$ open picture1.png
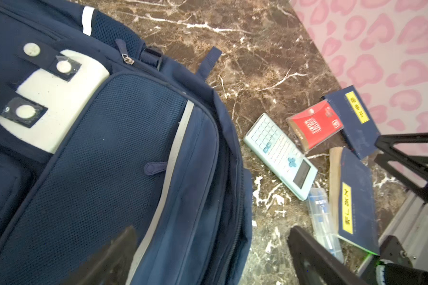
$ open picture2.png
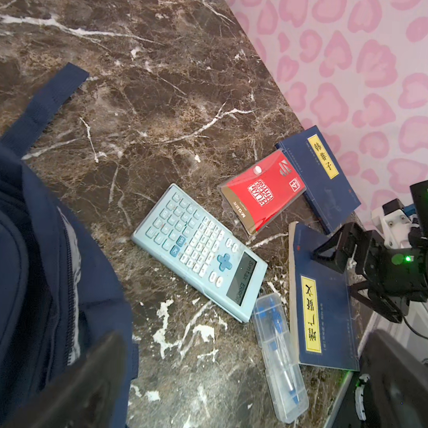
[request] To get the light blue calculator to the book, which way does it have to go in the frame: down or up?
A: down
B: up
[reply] A
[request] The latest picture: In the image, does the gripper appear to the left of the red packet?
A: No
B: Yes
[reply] B
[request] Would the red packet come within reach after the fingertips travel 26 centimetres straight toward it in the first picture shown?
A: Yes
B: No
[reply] B
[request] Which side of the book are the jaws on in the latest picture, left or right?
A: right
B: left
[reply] B
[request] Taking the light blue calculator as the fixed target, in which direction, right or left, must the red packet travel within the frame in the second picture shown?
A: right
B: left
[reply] B
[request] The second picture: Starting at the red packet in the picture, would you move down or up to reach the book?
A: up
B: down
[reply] B
